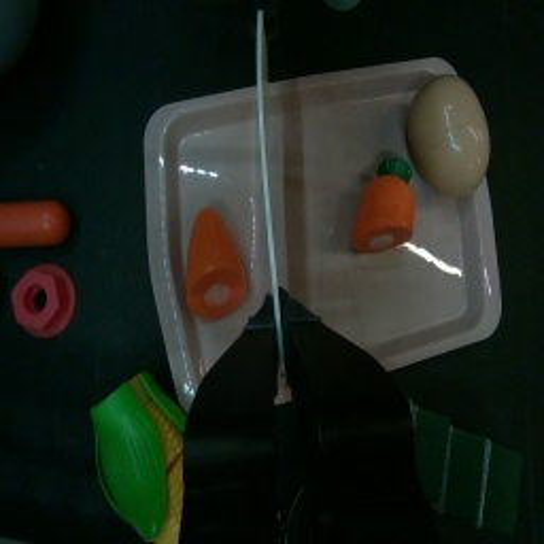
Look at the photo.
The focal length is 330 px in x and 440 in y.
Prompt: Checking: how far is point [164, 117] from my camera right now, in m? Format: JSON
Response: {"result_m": 0.205}

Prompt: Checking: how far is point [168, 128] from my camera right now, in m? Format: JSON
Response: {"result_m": 0.206}

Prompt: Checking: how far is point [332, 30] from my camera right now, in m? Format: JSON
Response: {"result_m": 0.232}

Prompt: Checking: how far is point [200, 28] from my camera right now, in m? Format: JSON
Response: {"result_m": 0.218}

